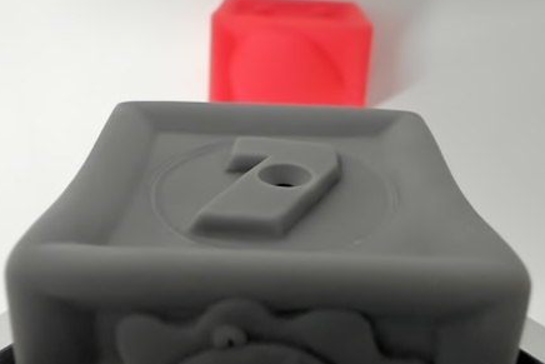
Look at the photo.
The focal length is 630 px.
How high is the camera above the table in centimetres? 25.8
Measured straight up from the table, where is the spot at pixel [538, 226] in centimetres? 0.0
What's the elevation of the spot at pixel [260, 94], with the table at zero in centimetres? 5.1
